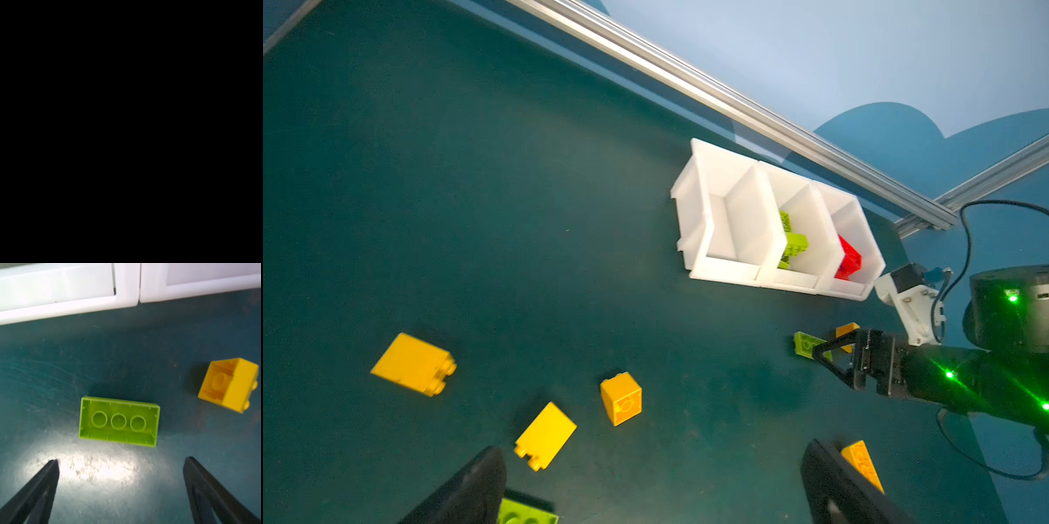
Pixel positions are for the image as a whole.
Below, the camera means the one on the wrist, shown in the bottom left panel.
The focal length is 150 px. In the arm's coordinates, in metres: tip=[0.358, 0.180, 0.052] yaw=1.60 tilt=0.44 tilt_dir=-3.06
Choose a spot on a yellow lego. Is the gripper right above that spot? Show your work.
Yellow lego: at (229, 384)
Spot straight below the gripper: (120, 446)
Gap right in the image ≈ 0.074 m
Gap up in the image ≈ 0.054 m
Image right, in the arm's axes = (cos(yaw), sin(yaw)) = (cos(1.60), sin(1.60)) = (-0.029, 1.000)
Image up, in the arm's axes = (-sin(yaw), cos(yaw)) = (-1.000, -0.029)
Move = gap right × image right + gap up × image up = 0.074 × (-0.029, 1.000) + 0.054 × (-1.000, -0.029) = (-0.056, 0.072) m
Goal = tip + move = (0.358, 0.180) + (-0.056, 0.072) = (0.302, 0.252) m
Length of the move = √((-0.056)² + 0.072²) = 0.091 m
Lined up (within 0.02 m)? 0.091 ≥ 0.02, so no
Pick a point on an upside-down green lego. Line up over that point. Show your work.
Upside-down green lego: at (120, 421)
Spot straight below the gripper: (120, 446)
Gap right in the image ≈ -0.001 m
Gap up in the image ≈ 0.025 m
Image right, in the arm's axes = (cos(yaw), sin(yaw)) = (cos(1.60), sin(1.60)) = (-0.029, 1.000)
Image up, in the arm's axes = (-sin(yaw), cos(yaw)) = (-1.000, -0.029)
Move = gap right × image right + gap up × image up = -0.001 × (-0.029, 1.000) + 0.025 × (-1.000, -0.029) = (-0.025, -0.002) m
Goal = tip + move = (0.358, 0.180) + (-0.025, -0.002) = (0.333, 0.178) m
Length of the move = √((-0.025)² + (-0.002)²) = 0.025 m
Lined up before the move (within 0.02 m)? 0.025 ≥ 0.02, so no
